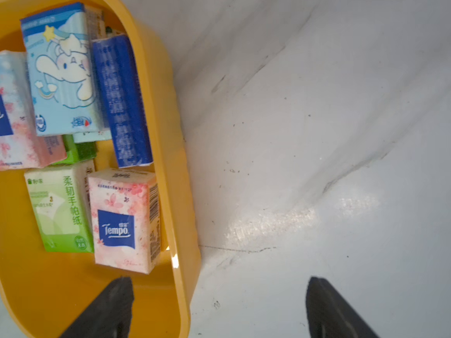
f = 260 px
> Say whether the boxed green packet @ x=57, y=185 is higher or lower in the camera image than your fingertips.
In the camera image, the boxed green packet @ x=57, y=185 appears higher than the fingertips.
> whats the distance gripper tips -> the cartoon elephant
The cartoon elephant is 14.4 centimeters away.
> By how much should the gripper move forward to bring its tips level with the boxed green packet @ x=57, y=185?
11.4 centimeters or so.
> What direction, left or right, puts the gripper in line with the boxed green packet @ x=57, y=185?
I'm going with left.
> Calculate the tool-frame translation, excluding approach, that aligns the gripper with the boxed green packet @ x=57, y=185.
The gripper should go 13.5 centimeters left and 3.6 centimeters down.
